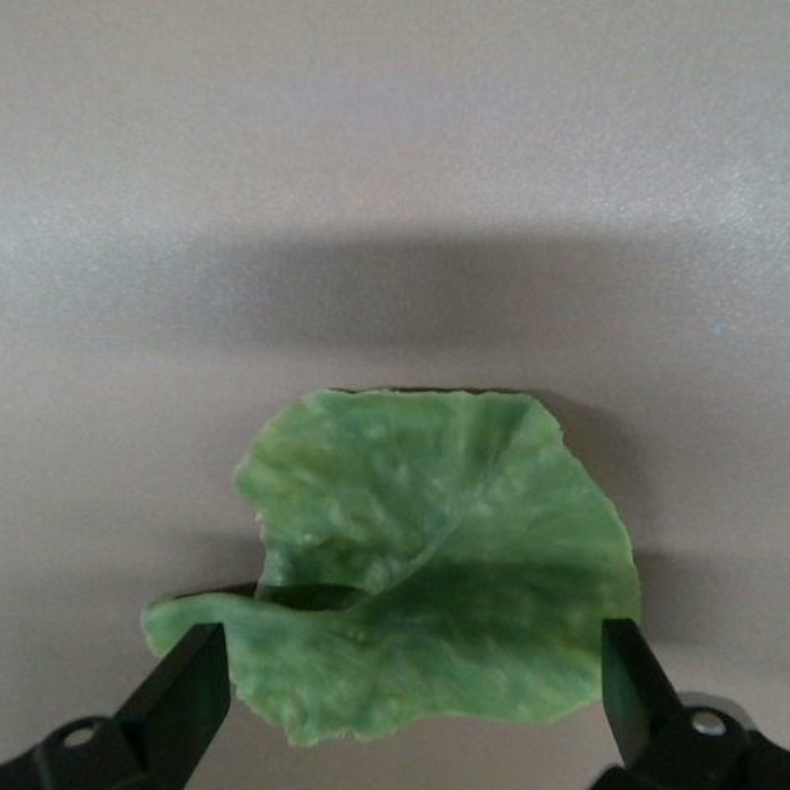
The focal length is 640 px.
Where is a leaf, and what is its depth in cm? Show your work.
Pixel: (448, 563)
Edges: (372, 393), (401, 726)
Apparent span = √((401 - 372)² + (726 - 393)²) = 334 px
True span ≈ 10.0 cm
Distance from the camera = focal length × true span / apparent span = 640 × 10.0 / 334 = 19.2 cm
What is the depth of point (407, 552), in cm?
18.2
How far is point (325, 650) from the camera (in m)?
0.18
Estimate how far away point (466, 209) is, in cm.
16.4
